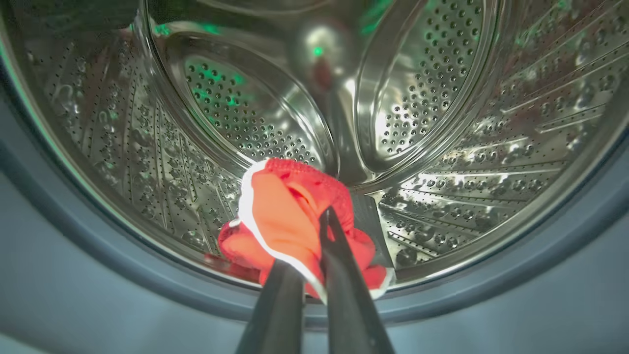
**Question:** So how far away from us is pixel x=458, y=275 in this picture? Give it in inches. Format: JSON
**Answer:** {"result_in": 6.5}

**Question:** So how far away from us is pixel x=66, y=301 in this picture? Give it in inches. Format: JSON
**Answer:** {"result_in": 5.0}

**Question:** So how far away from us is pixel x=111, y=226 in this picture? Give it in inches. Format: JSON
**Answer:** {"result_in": 6.6}

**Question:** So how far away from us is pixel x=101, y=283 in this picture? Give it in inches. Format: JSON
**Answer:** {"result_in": 5.8}

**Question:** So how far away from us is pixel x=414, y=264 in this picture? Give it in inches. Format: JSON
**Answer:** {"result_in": 7.9}

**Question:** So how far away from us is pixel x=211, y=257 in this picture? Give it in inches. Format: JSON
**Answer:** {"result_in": 8.6}

